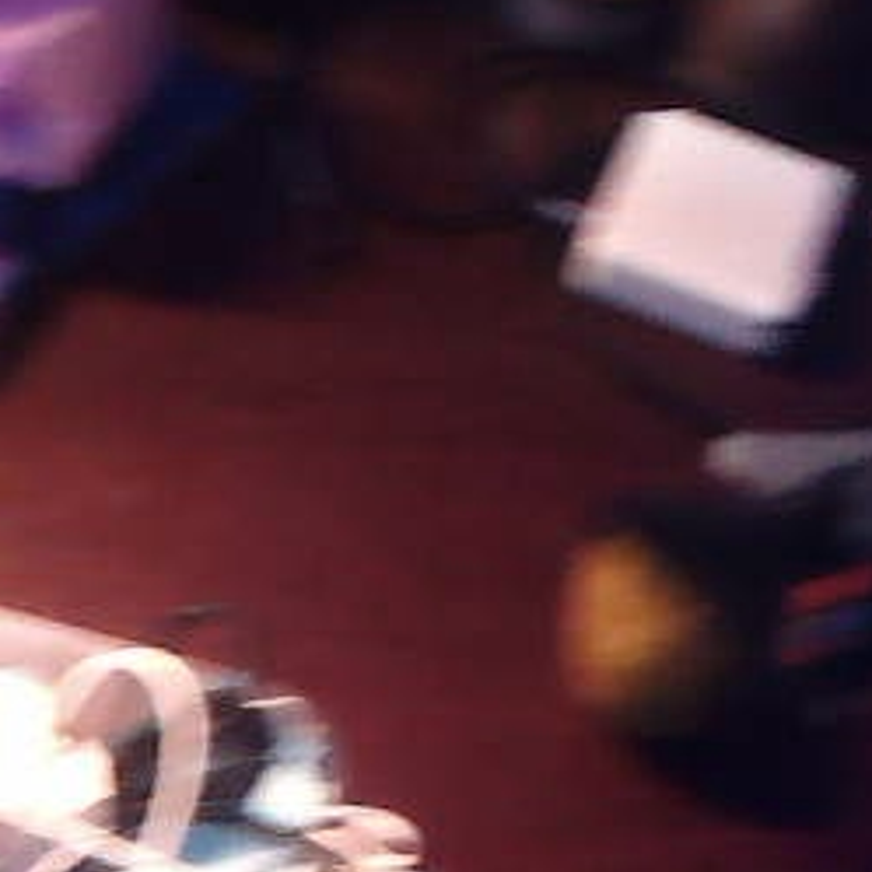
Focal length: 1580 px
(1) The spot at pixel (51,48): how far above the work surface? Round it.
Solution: Its height is 8 centimetres.
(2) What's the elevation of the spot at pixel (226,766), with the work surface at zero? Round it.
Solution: Its height is 8 centimetres.
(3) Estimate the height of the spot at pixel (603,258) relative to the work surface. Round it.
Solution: Its height is 2 centimetres.
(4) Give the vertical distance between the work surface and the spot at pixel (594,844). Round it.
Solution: Its height is 0 centimetres.
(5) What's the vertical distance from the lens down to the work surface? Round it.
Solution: The camera is at 46 centimetres.
